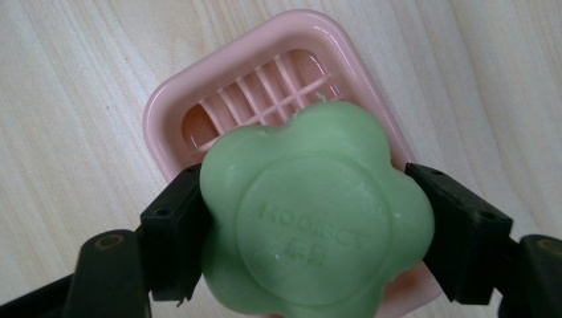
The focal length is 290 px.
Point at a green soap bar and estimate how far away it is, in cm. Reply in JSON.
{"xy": [322, 215], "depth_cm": 6.6}
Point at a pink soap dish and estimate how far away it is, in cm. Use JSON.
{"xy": [292, 65], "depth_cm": 12.4}
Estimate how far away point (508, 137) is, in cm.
13.2
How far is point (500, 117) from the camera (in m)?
0.131
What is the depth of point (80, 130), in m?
0.139
